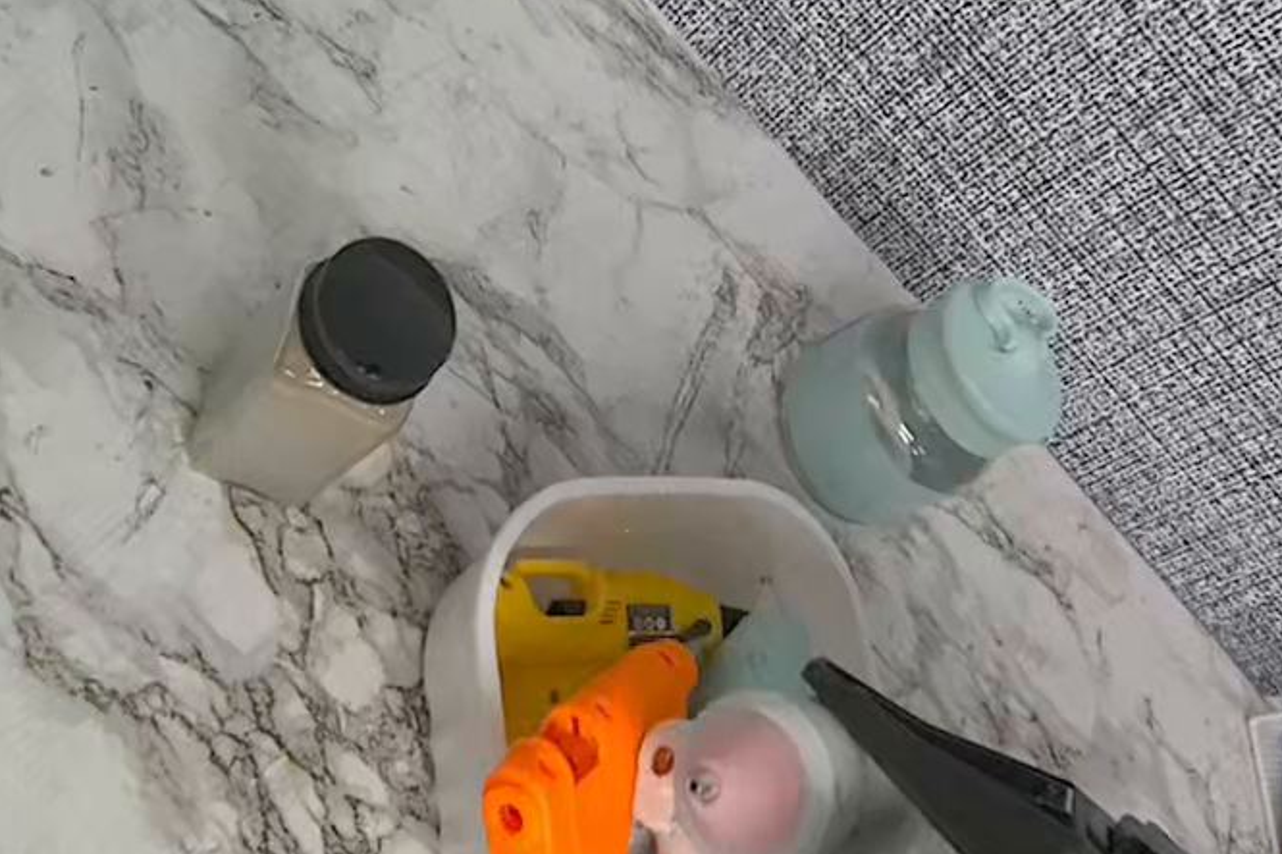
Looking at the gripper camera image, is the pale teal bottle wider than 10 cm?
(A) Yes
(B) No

(B)

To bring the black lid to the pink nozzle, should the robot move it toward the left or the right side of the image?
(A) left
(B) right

(B)

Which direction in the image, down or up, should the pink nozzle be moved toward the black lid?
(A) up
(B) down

(A)

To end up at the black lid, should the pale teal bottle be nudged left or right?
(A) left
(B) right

(A)

